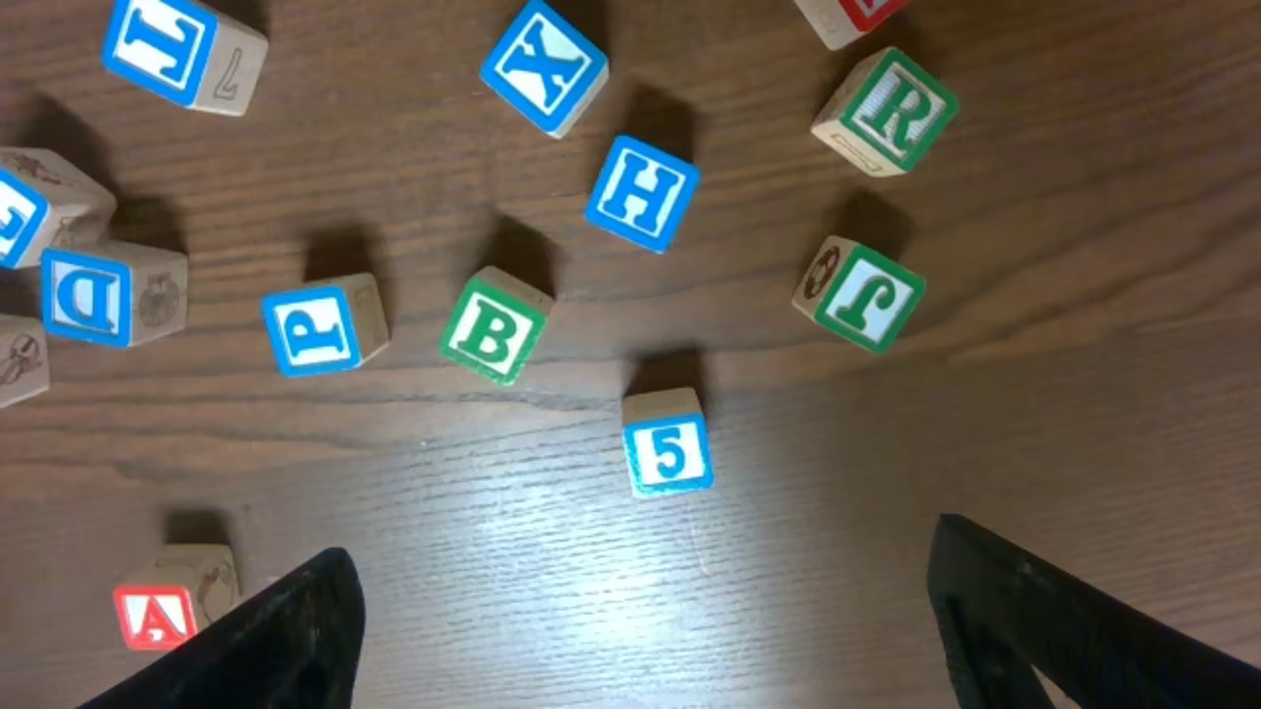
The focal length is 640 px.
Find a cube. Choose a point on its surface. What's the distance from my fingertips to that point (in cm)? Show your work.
Where the fingertips would meet: pixel (622, 586), depth ≈ 9.5 cm
Cube: pixel (501, 314), depth ≈ 22.1 cm
Forward = object depth − fingertip depth = 22.1 − 9.5 = 12.6 cm
Right of the fingertips ≈ -4.2 cm
Down from the fingertips ≈ -4.8 cm
Distance = √(forward² + right² + down²) = √(12.6² + (-4.2)² + (-4.8)²) = 14.1 cm
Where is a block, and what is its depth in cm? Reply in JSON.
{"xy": [186, 52], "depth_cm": 19.7}
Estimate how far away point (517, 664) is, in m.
0.29
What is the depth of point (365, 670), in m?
0.29
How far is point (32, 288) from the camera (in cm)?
24.7
